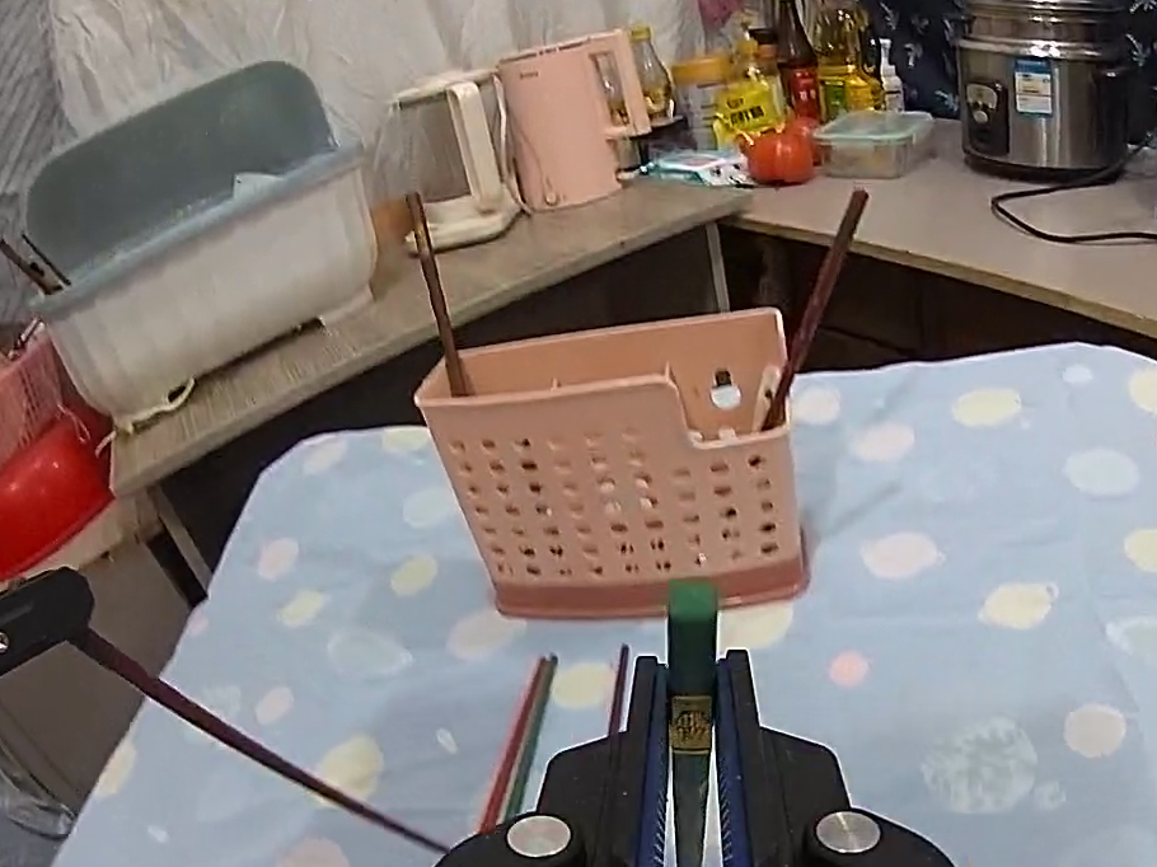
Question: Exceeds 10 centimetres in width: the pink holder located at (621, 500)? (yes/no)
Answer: yes

